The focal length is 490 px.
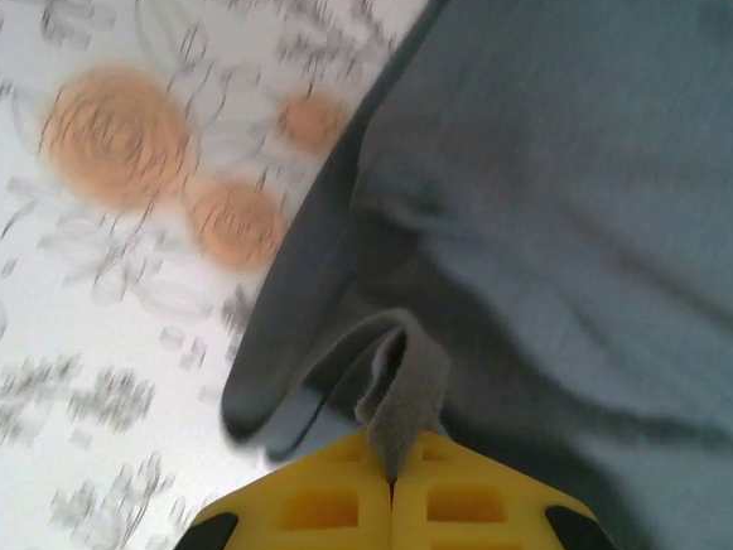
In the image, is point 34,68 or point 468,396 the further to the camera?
point 468,396

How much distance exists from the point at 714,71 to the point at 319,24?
0.477 feet

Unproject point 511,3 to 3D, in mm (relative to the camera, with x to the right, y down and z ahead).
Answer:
(48, -90, 159)

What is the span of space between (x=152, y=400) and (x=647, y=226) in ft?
0.590

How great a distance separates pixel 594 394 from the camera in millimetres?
181

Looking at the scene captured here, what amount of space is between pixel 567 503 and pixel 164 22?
0.505 feet

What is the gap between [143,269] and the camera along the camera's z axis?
5.83 inches

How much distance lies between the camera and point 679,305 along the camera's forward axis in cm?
18.3

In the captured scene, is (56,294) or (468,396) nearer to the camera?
(56,294)

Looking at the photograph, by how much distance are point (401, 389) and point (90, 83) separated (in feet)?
0.404

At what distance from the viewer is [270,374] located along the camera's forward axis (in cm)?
16.0

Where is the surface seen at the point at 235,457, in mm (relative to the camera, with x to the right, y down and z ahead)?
(-43, 59, 161)

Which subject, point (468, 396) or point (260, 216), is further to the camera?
point (468, 396)

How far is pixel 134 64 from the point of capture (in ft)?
0.463

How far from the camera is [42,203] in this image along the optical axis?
0.460ft

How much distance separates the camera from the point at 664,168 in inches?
6.89

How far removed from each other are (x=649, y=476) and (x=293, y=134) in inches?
7.35

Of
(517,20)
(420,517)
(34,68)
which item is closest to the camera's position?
(420,517)

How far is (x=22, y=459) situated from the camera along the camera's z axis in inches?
5.80

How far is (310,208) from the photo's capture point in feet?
0.514

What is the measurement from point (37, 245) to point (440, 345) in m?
0.127

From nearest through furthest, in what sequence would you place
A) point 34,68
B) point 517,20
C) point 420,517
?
point 420,517
point 34,68
point 517,20

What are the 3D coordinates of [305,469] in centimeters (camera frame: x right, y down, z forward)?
(-0.9, 3.0, 7.6)
